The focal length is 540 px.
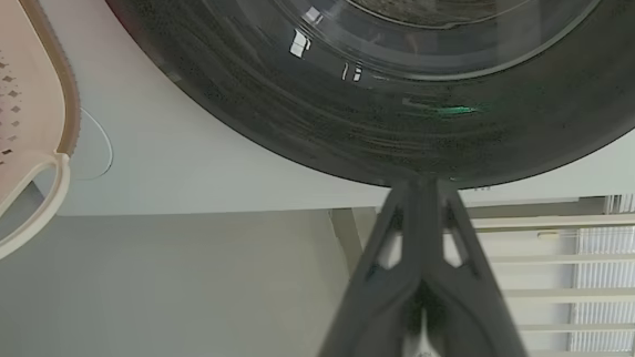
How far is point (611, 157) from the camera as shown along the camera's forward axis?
1.494ft

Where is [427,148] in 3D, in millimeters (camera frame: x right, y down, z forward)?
(92, -24, 448)

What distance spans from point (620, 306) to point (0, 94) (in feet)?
6.57

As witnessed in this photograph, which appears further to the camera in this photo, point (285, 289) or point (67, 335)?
point (285, 289)

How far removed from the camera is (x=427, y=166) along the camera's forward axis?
0.45 metres

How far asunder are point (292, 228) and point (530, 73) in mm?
1051

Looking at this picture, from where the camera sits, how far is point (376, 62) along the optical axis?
45.2 centimetres

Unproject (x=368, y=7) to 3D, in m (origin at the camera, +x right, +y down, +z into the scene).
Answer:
(0.043, -0.142, 0.447)

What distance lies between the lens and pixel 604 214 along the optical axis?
1.68 m

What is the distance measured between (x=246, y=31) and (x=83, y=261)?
427mm

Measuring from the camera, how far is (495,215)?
1.81 m

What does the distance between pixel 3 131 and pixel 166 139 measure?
0.413 feet

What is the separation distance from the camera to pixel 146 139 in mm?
554

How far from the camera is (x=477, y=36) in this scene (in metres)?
0.42

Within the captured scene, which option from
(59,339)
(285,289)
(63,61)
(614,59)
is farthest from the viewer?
(285,289)

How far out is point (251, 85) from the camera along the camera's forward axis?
0.45m

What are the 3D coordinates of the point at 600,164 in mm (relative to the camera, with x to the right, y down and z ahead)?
(261, -10, 463)

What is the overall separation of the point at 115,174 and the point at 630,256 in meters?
1.65

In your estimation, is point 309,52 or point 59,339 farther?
point 59,339

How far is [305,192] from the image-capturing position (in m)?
0.56

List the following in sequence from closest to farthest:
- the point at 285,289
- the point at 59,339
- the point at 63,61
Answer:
the point at 63,61 → the point at 59,339 → the point at 285,289

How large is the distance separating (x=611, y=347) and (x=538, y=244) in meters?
0.60

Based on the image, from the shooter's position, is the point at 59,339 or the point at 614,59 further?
the point at 59,339
